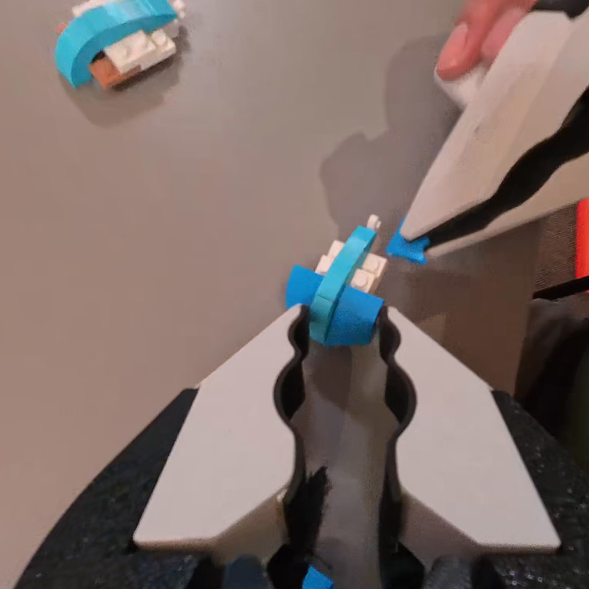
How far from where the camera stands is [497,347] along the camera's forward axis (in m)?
0.184

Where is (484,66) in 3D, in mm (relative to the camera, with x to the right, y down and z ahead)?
(62, -71, 132)

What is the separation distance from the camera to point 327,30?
0.671 feet

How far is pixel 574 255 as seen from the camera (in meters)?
1.083

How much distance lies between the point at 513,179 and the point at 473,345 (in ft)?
0.272

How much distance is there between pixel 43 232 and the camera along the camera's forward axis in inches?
6.25

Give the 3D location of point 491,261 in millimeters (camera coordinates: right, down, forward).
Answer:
(101, -15, 195)

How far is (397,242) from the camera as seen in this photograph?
134 millimetres

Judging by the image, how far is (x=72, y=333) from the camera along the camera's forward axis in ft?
0.497

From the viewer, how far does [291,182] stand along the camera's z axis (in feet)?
0.600

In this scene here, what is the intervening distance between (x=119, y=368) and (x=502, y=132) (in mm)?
146

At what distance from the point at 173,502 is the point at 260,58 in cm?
18.6

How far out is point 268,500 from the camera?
6.5 centimetres

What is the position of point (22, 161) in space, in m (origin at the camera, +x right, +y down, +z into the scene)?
(-0.094, -0.044, 0.163)

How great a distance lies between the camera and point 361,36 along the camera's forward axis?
0.684 ft
